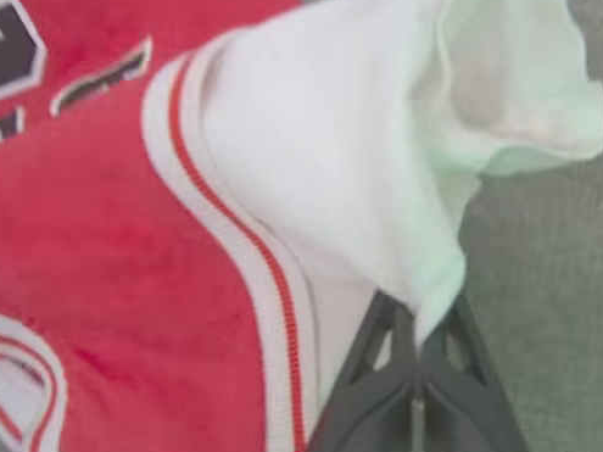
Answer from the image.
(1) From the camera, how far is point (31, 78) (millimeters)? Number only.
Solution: 182
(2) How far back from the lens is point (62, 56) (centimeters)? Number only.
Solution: 17.8
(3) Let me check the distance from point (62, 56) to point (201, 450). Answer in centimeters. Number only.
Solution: 11.1
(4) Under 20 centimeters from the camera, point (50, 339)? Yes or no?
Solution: Yes
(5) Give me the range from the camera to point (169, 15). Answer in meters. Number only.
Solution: 0.166
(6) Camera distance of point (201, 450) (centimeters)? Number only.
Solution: 14.5
